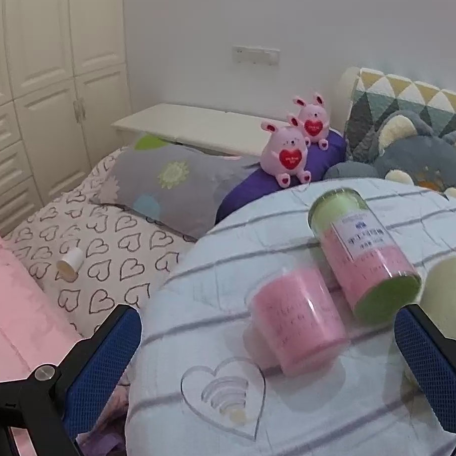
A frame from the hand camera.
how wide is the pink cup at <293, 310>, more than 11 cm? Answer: No.
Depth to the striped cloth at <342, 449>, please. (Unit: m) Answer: The striped cloth at <342, 449> sits about 0.17 m away.
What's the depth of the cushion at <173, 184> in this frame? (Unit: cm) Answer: Approximately 103 cm.
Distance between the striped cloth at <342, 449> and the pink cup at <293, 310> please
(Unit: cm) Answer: Looks like 11 cm.
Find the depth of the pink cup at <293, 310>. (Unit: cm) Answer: Depth: 21 cm.
